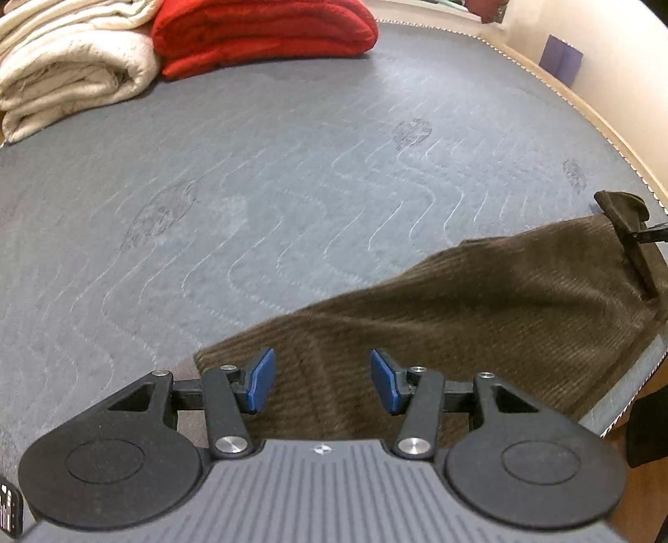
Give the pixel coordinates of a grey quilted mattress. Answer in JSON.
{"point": [292, 166]}
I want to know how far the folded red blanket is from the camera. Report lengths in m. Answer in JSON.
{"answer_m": 0.622}
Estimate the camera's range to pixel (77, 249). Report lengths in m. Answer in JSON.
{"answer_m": 0.352}
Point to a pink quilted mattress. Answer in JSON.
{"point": null}
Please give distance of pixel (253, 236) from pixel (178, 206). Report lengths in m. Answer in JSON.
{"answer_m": 0.131}
